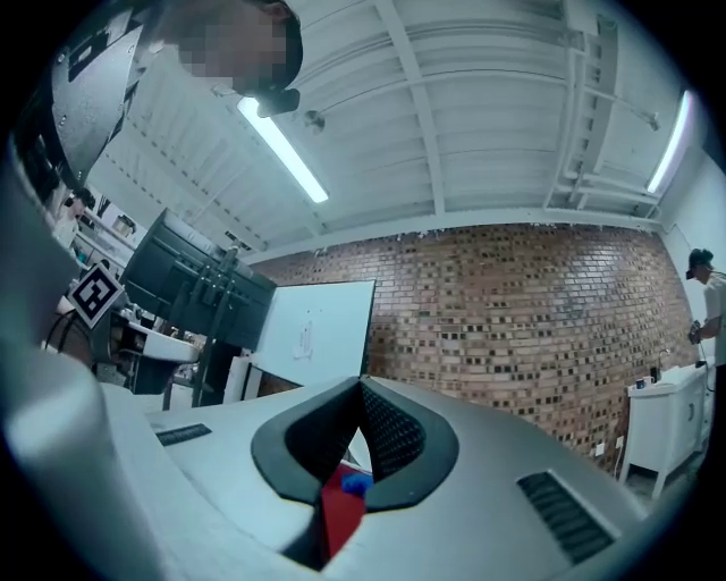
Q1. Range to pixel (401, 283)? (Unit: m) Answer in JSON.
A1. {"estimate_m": 1.75}

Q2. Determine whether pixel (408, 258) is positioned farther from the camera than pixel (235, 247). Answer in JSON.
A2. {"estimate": true}

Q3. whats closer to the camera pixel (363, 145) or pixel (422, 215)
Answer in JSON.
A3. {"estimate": "pixel (363, 145)"}

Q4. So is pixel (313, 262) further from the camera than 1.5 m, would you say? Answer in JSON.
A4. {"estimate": true}

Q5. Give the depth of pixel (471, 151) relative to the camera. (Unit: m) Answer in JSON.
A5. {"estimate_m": 1.36}

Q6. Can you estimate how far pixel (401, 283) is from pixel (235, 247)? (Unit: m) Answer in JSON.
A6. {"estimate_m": 1.65}

